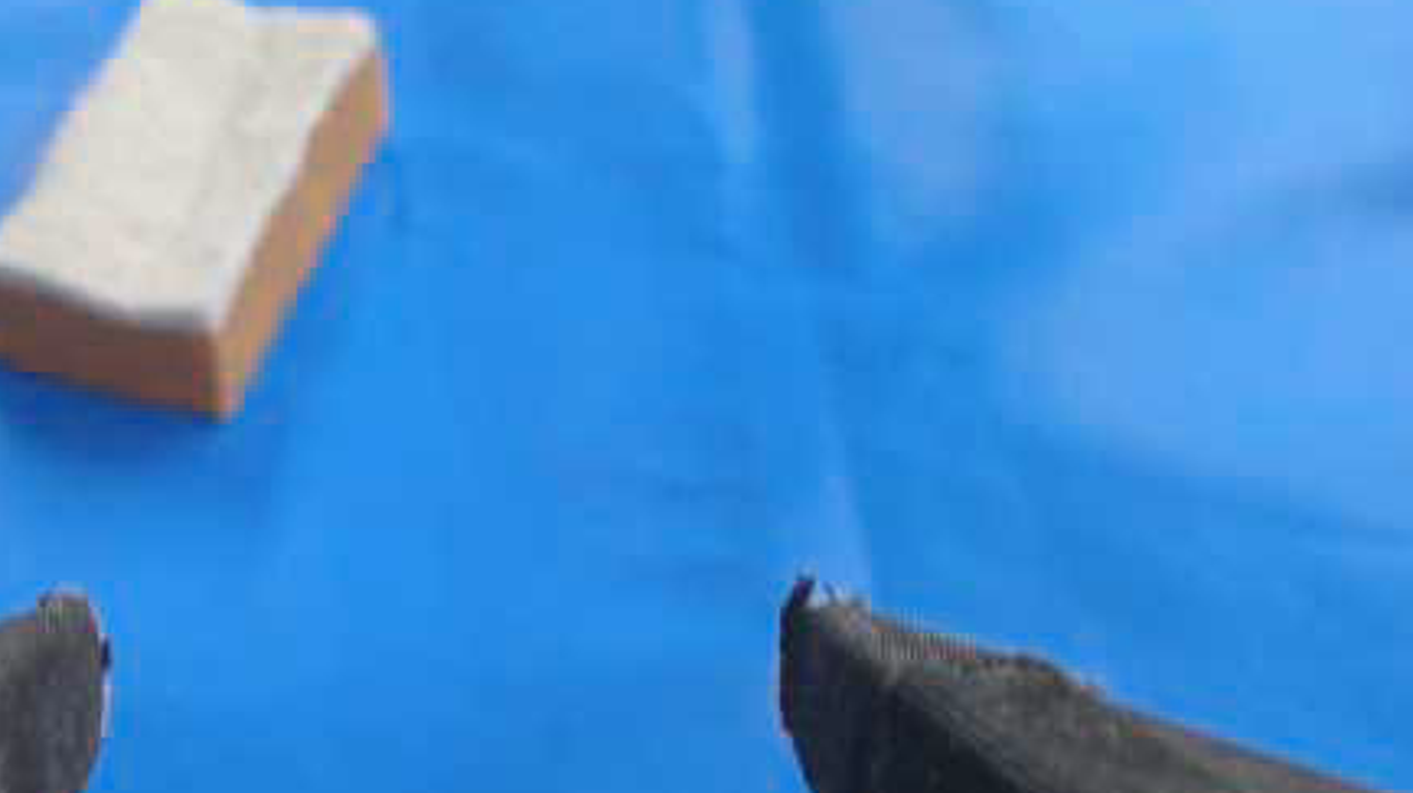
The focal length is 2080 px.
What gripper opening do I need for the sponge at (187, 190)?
2.5 inches.
